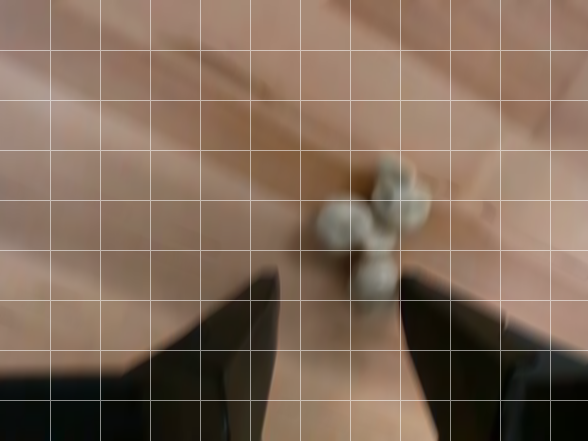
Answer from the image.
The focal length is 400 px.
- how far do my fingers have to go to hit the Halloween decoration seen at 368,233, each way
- Right by 5 mm, up by 18 mm, back by 4 mm
